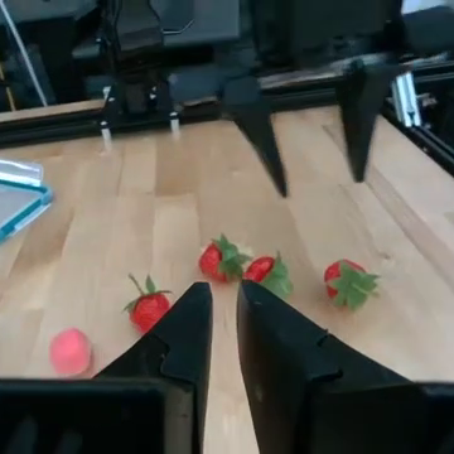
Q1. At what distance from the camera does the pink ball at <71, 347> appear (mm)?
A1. It's roughly 285 mm from the lens.

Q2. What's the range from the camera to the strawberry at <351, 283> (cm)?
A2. Approximately 30.1 cm.

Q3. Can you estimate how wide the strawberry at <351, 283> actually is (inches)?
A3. Approximately 1.4 in.

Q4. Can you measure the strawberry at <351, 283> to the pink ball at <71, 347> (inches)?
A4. approx 8.2 in

